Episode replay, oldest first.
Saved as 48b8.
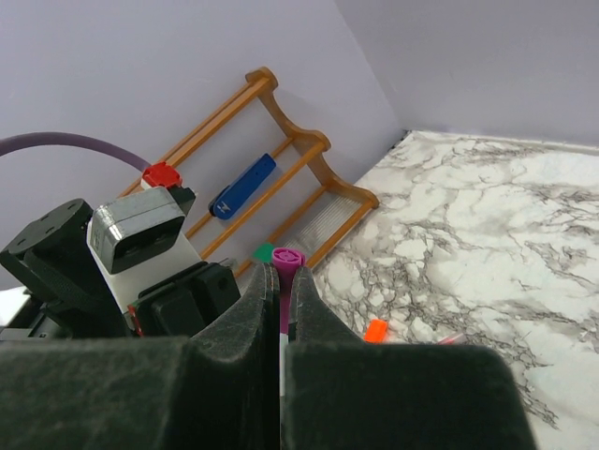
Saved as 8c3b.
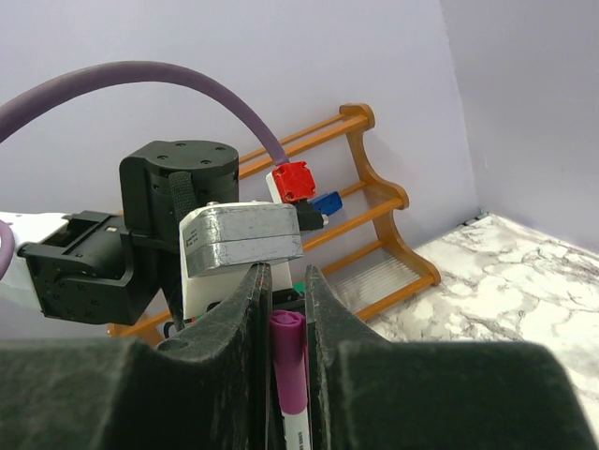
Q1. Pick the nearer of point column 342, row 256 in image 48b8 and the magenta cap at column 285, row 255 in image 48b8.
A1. From the camera's viewpoint, the closer of point column 342, row 256 in image 48b8 and the magenta cap at column 285, row 255 in image 48b8 is the magenta cap at column 285, row 255 in image 48b8.

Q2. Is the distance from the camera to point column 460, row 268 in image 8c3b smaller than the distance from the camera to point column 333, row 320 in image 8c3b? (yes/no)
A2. No

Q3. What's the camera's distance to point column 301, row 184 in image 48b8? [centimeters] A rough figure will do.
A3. The distance from the camera to point column 301, row 184 in image 48b8 is 80 cm.

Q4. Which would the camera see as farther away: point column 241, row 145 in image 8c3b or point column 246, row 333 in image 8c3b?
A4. When point column 241, row 145 in image 8c3b and point column 246, row 333 in image 8c3b are compared by camera distance, the farther is point column 241, row 145 in image 8c3b.

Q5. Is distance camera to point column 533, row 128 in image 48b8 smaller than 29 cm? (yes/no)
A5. No

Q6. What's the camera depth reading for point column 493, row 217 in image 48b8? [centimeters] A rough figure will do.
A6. The camera sees point column 493, row 217 in image 48b8 at a depth of 52 cm.

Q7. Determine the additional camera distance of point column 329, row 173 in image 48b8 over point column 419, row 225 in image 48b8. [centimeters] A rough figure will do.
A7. The camera's distance to point column 329, row 173 in image 48b8 is greater than its distance to point column 419, row 225 in image 48b8 by 16 cm.

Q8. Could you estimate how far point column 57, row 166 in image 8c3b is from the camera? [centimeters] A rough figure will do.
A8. Point column 57, row 166 in image 8c3b appears at a camera distance of 57 cm.

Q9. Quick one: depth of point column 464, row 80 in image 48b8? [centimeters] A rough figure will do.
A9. The depth of point column 464, row 80 in image 48b8 is 62 cm.

